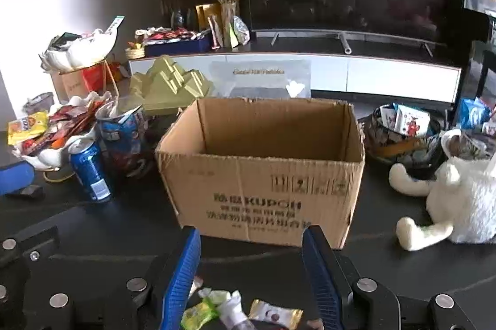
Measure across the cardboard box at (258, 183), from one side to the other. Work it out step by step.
Real size ≈ 20.3 cm
Edges: (256, 242), (262, 99)
Size in pixels = √((262 − 256)² + (242 − 99)²) = 143 px
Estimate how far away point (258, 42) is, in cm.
151.8
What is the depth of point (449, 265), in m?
0.292
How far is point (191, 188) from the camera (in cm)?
32.4
